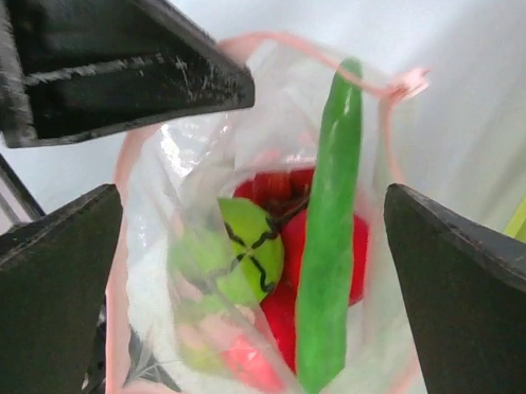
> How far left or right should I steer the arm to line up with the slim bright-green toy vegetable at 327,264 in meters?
right by 0.039 m
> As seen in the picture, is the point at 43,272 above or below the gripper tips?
below
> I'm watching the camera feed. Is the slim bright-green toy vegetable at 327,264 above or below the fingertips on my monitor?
below
